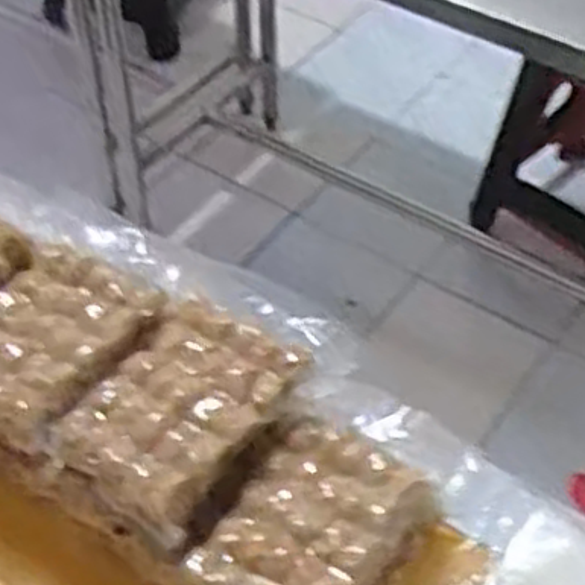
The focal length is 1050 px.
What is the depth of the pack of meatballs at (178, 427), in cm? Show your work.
Edges: (259, 329), (114, 533)
Physical span: about 19.4 cm
Span in pixels = sqrt((259 - 114)^2 + (533 - 329)^2) = 250 px
Depth = focal length * physical span / span in pixels = 1050 * 19.4 / 250 = 81.5 cm
